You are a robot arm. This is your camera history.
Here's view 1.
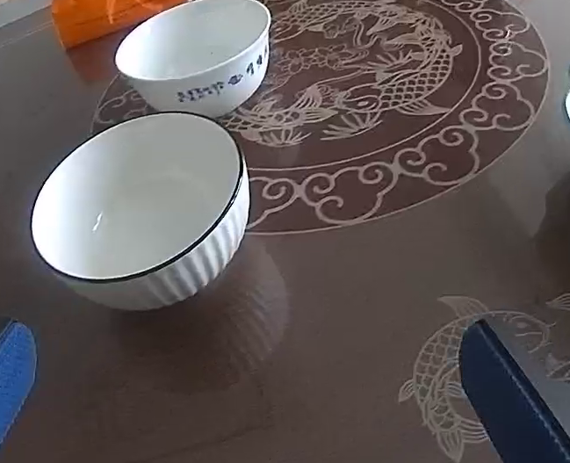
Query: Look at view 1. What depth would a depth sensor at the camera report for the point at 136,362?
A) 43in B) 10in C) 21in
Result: B
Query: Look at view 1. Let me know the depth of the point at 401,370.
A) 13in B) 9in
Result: B
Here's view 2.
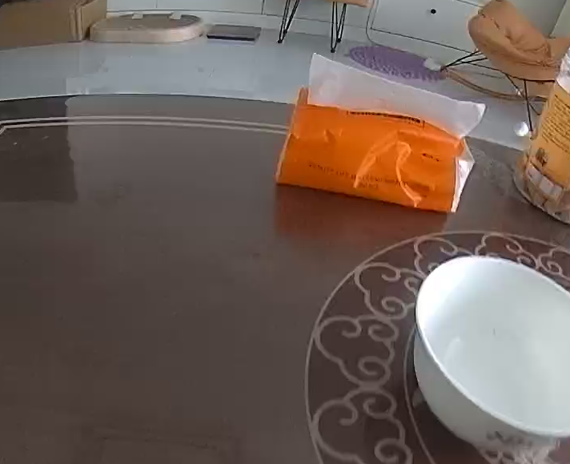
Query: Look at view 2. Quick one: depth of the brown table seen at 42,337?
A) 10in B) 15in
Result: A
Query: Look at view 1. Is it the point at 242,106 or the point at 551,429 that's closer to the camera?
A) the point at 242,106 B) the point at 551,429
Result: B
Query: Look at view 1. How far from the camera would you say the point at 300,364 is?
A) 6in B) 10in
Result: B
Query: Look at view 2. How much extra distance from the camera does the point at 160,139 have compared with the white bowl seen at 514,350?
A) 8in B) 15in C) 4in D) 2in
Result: A
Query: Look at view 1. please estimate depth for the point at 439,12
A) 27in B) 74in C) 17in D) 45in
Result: C
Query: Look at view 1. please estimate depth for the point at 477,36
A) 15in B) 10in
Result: A
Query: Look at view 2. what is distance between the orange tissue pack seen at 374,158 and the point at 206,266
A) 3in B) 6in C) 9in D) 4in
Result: B
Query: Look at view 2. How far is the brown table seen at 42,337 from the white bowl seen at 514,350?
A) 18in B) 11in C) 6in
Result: B
